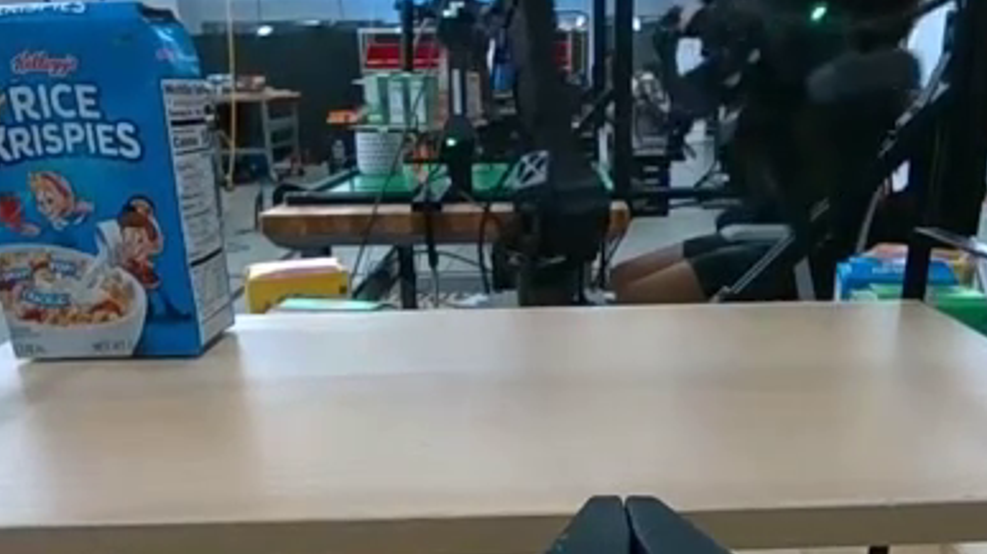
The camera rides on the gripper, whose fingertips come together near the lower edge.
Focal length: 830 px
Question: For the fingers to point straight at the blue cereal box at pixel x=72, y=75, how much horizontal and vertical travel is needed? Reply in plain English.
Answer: 17.6 cm to the left and 6.2 cm up to line up with the blue cereal box.

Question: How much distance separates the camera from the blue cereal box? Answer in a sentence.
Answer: Its depth is about 27.9 cm.

